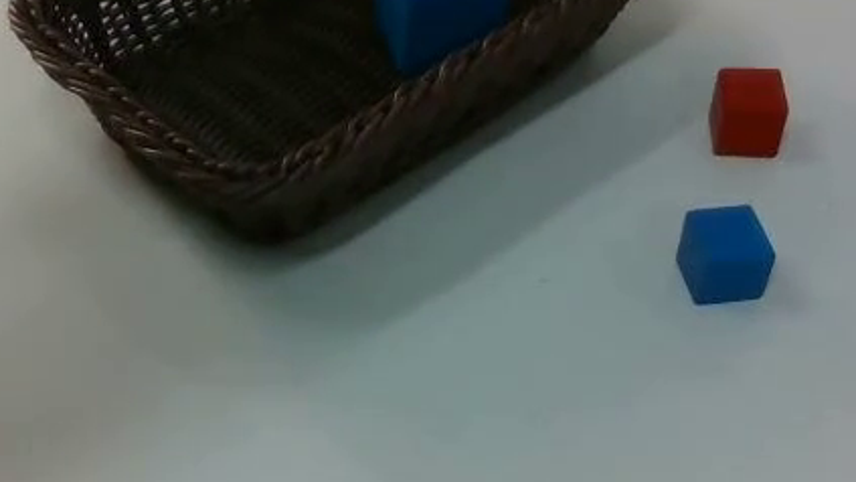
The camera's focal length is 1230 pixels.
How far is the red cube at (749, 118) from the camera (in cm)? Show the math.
True size ≈ 4.0 cm
Edges: (749, 69), (749, 156)
Apparent size = 156 - 69 = 87 px
Distance from the camera = focal length * true size / apparent size = 1230 * 4.0 / 87 = 56.6 cm
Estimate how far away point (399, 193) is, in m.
0.577
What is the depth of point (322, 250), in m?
0.554
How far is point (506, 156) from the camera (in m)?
0.592
